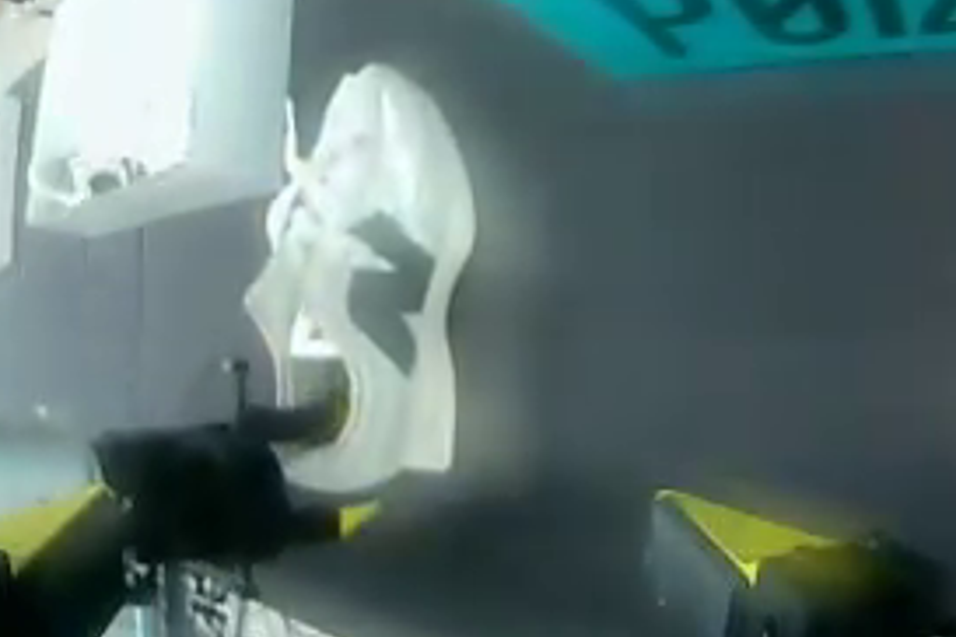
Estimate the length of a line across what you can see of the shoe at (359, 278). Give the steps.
Physical size ≈ 27.7 cm
Edge pixels: (339, 490), (379, 68)
Size in pixels = √((379 - 339)² + (490 - 68)²) = 424 px
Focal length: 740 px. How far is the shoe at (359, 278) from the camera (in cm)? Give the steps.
Distance = focal length · physical size / size in pixels = 740 · 27.7 / 424 = 48.3 cm
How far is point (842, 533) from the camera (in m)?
0.30
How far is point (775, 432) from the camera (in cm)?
33.8
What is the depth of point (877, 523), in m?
0.29
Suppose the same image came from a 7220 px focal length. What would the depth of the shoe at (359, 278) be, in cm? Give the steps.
Distance = focal length · physical size / size in pixels = 7220 · 27.7 / 424 = 471.7 cm
